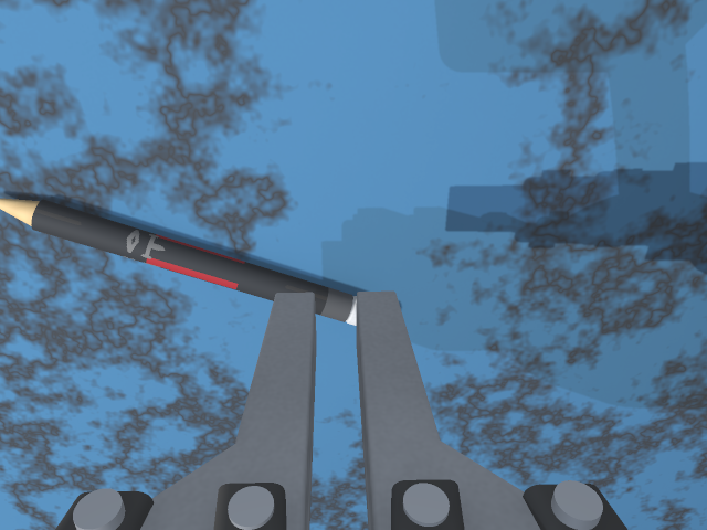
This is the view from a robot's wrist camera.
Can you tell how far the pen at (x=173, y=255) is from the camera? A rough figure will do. The z-distance from the camera to the pen at (x=173, y=255) is 13 centimetres.
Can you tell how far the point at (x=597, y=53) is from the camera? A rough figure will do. The z-distance from the camera to the point at (x=597, y=53) is 12 centimetres.
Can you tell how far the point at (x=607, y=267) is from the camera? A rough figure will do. The z-distance from the camera to the point at (x=607, y=267) is 15 centimetres.
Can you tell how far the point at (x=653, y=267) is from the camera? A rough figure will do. The z-distance from the camera to the point at (x=653, y=267) is 15 centimetres.
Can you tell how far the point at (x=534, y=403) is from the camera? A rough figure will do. The z-distance from the camera to the point at (x=534, y=403) is 18 centimetres.
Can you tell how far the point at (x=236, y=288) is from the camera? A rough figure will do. The z-distance from the camera to the point at (x=236, y=288) is 14 centimetres.
